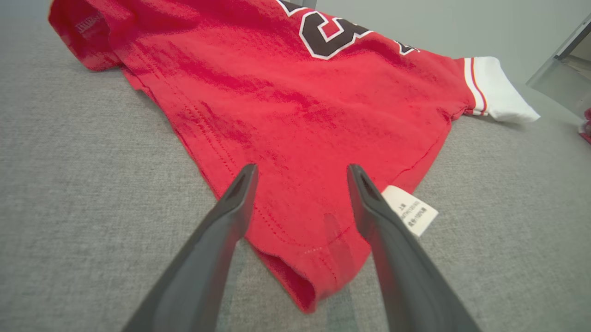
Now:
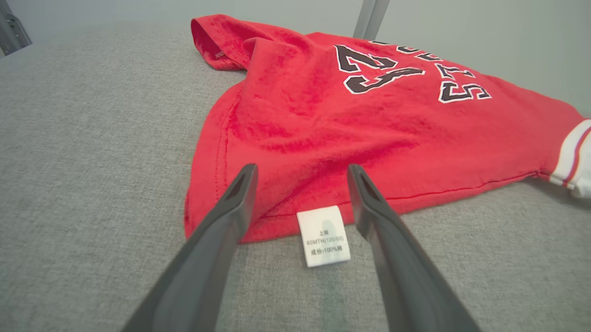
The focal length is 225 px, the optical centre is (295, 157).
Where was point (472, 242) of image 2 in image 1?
hidden
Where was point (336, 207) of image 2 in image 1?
hidden
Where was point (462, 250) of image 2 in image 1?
[375, 300]
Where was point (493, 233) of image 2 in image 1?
hidden
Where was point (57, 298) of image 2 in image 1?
out of view
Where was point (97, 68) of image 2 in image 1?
out of view
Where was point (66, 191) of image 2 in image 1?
out of view
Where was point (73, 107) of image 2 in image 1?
out of view
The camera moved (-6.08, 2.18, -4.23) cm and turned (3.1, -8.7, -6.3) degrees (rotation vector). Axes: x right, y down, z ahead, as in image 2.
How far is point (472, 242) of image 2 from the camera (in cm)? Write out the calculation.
Same point in image 1: hidden, so can't triangulate
Estimated depth ≈ 14.5 cm
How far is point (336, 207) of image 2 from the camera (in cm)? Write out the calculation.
Same point in image 1: hidden, so can't triangulate
Estimated depth ≈ 13.7 cm
